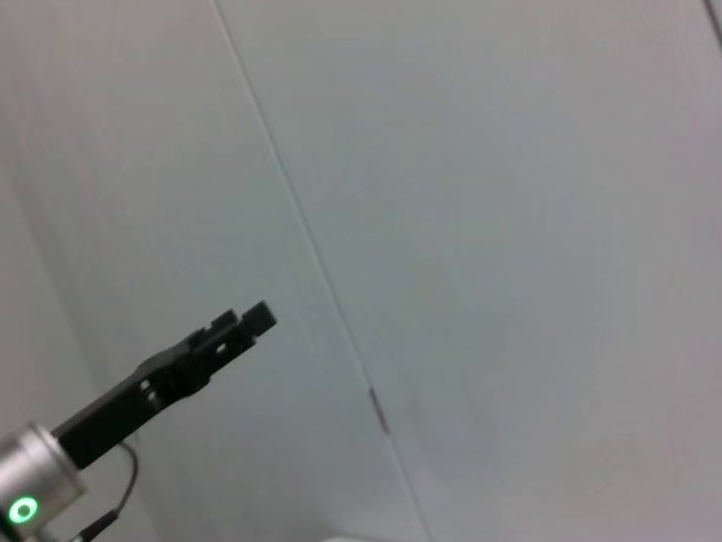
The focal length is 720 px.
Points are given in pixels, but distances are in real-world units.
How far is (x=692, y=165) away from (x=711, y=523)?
0.245m

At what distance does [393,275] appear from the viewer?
2.031 ft

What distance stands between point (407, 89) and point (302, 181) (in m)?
0.146

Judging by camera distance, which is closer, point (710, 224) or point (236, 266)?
point (710, 224)

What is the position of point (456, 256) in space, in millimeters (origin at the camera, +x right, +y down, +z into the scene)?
(76, -11, 572)

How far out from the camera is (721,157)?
0.436 m

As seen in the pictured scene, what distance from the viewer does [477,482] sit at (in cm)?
62.0

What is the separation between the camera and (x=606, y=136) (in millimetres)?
475

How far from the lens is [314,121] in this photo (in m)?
0.629

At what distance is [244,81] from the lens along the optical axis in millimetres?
671

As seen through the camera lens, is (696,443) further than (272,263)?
No

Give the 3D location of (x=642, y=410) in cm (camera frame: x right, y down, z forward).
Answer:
(19.6, 9.8, 50.8)

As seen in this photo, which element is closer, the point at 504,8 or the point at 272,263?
the point at 504,8

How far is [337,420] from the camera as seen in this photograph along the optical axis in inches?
28.15

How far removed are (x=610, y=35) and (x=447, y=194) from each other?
0.164m

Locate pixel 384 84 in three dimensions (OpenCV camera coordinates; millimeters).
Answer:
(19, -147, 571)

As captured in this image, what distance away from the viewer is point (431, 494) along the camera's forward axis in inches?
25.94

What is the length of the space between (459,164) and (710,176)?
0.575ft

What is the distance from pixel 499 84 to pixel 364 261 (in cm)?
20.0

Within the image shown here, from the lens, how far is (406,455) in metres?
0.666

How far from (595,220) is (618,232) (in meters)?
0.017
